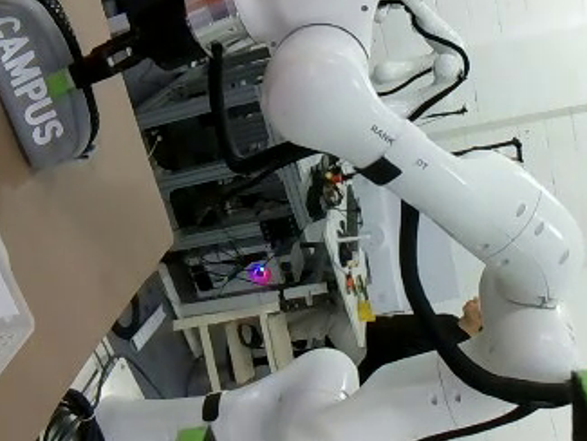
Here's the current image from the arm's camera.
Report the depth value at the point at 331,112.
=> Maybe 0.562 m.
what is distance between the point at 62,288 and the point at 244,252
=> My estimate is 1.955 m.
Depth reading at the point at 244,252?
=> Close to 2.695 m.
